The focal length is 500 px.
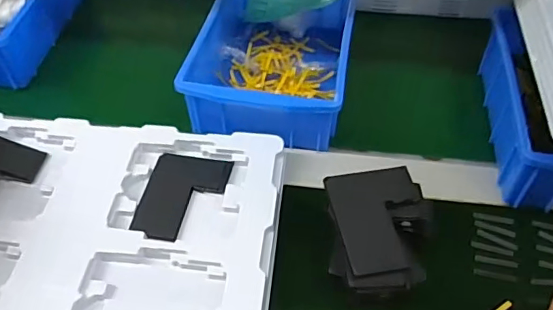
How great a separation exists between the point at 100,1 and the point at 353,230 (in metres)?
0.449

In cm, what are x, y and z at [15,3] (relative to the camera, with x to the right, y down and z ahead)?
(-24.8, -14.4, 47.5)

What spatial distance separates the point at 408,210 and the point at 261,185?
0.109 m

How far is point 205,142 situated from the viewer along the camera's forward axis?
40.9 cm

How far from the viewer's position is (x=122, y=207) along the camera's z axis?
36.6 cm

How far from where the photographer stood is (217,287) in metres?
0.325

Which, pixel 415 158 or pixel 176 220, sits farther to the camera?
pixel 415 158

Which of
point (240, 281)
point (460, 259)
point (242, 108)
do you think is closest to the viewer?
point (240, 281)

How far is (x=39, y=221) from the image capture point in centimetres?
35.4

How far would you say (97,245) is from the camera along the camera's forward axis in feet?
1.115

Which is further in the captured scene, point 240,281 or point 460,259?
point 460,259

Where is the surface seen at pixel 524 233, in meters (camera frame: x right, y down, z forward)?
(0.188, 0.060, 0.378)

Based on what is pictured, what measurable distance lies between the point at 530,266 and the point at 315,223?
15.6cm

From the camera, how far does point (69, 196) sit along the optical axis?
14.49 inches

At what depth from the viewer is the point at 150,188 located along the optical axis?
1.253 ft

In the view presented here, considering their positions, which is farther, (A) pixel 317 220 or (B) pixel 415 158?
(B) pixel 415 158

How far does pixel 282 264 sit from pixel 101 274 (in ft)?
0.405

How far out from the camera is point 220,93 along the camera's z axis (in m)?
0.400

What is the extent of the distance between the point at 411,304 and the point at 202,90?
8.77 inches

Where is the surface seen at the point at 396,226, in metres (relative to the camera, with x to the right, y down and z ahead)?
(0.077, 0.046, 0.320)

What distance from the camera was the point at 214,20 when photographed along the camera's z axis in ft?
1.501

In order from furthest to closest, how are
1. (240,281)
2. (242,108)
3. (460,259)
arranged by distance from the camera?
(242,108), (460,259), (240,281)

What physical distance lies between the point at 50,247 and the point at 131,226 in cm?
5.4
